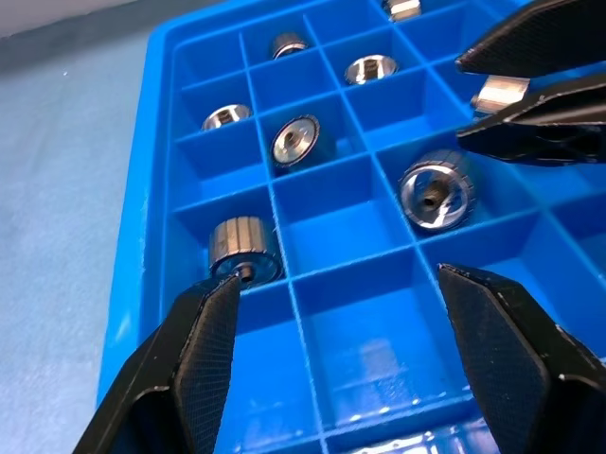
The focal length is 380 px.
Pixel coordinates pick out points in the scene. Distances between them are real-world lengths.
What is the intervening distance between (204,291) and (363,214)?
0.13m

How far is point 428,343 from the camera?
6.18 inches

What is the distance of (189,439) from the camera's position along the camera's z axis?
67 mm

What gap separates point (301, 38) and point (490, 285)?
0.24 m

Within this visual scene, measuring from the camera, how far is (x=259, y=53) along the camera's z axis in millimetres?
281

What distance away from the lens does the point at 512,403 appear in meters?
0.07

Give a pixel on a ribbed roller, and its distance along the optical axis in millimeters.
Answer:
(242,248), 162 millimeters

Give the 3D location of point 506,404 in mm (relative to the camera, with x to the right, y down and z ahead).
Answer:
(39, 34, 72)

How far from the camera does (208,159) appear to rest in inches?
8.99

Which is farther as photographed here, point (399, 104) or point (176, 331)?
point (399, 104)

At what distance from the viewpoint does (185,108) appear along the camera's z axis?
0.807 ft

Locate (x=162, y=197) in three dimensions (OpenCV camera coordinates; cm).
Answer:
(-6.8, -1.6, 17.8)

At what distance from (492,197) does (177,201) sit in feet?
0.51

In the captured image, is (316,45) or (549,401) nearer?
(549,401)

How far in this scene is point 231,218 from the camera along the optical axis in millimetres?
192

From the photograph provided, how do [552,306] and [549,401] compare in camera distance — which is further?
[552,306]

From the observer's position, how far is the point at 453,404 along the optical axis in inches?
4.42

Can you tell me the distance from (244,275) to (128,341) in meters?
0.06
